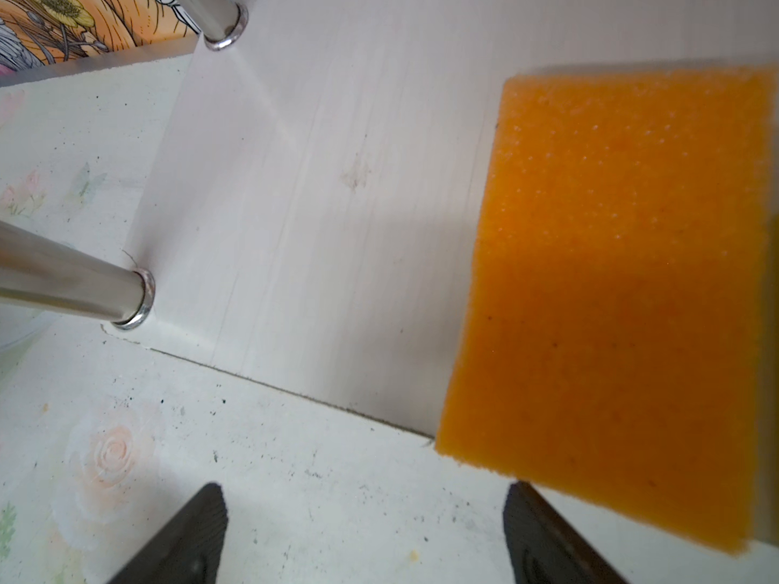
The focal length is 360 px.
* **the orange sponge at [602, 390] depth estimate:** 9.2 cm
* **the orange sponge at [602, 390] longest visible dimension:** 11.4 cm
